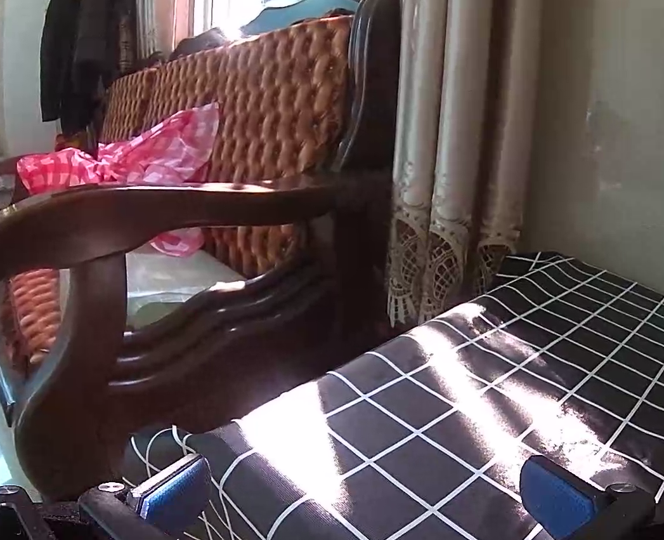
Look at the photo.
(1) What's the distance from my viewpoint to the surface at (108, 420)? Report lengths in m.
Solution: approximately 0.518 metres
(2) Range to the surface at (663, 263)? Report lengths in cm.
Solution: approximately 50.8 centimetres
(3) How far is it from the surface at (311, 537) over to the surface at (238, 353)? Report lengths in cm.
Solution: approximately 46.4 centimetres
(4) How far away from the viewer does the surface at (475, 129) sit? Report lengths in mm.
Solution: approximately 562 millimetres
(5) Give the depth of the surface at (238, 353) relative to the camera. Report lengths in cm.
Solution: approximately 64.2 centimetres
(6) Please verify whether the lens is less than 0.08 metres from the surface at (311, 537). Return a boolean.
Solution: false
